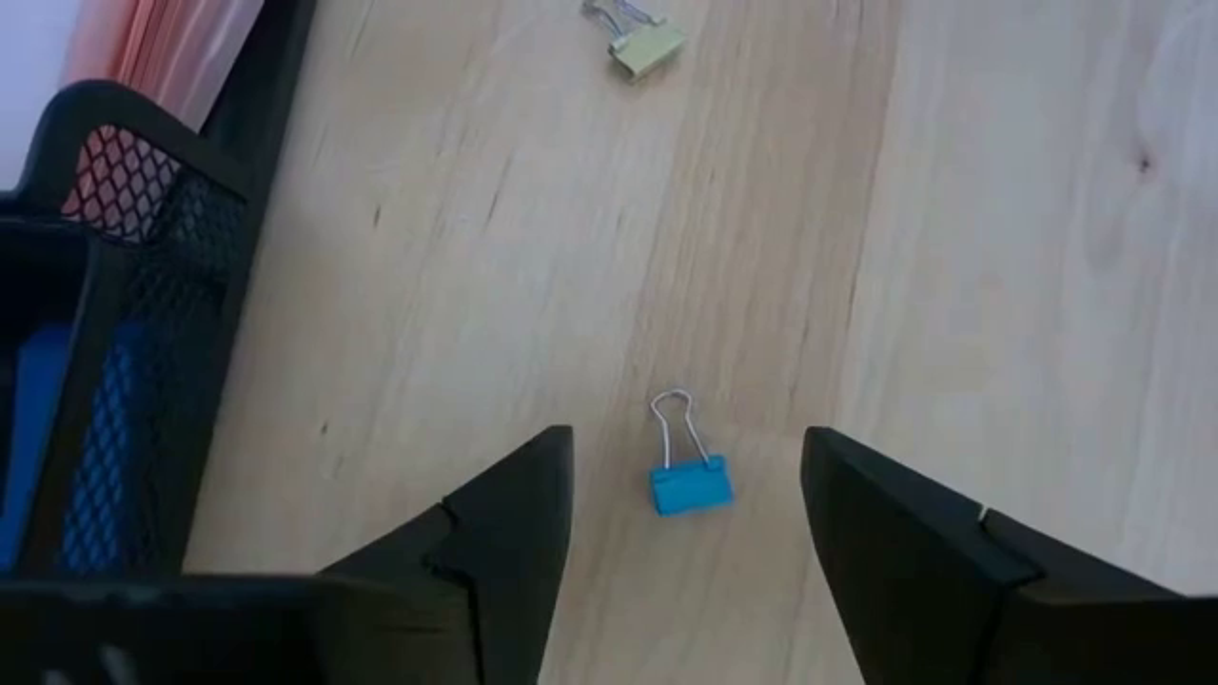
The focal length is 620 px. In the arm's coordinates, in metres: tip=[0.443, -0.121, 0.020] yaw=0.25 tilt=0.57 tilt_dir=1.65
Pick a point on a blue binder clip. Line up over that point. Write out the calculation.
Blue binder clip: at (689, 482)
Where the gripper would land: (649, 461)
Gap right in the picture ≈ 0.008 m
Gap up in the picture ≈ -0.004 m
Picture right, in the arm's axes = (cos(yaw), sin(yaw)) = (cos(0.25), sin(0.25)) = (0.969, 0.247)
Picture up, in the arm's axes = (-sin(yaw), cos(yaw)) = (-0.247, 0.969)
Move = gap right × picture right + gap up × picture up = 0.008 × (0.969, 0.247) + (-0.004) × (-0.247, 0.969) = (0.009, -0.002) m
New position = tip + move = (0.443, -0.121) + (0.009, -0.002) = (0.452, -0.123) m
Distance to move = √(0.009² + (-0.002)²) = 0.009 m
Lined up to begin with (within 0.02 m)? 0.009 < 0.02, so yes
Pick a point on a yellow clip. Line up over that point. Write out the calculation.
Yellow clip: at (646, 44)
Where the gripper would land: (649, 461)
Gap right in the picture ≈ -0.001 m
Gap up in the picture ≈ 0.097 m
Picture right, in the arm's axes = (cos(yaw), sin(yaw)) = (cos(0.25), sin(0.25)) = (0.969, 0.247)
Picture up, in the arm's axes = (-sin(yaw), cos(yaw)) = (-0.247, 0.969)
Move = gap right × picture right + gap up × picture up = -0.001 × (0.969, 0.247) + 0.097 × (-0.247, 0.969) = (-0.025, 0.094) m
New position = tip + move = (0.443, -0.121) + (-0.025, 0.094) = (0.418, -0.027) m
Distance to move = √((-0.025)² + 0.094²) = 0.097 m
Lined up to begin with (within 0.02 m)? 0.097 ≥ 0.02, so no
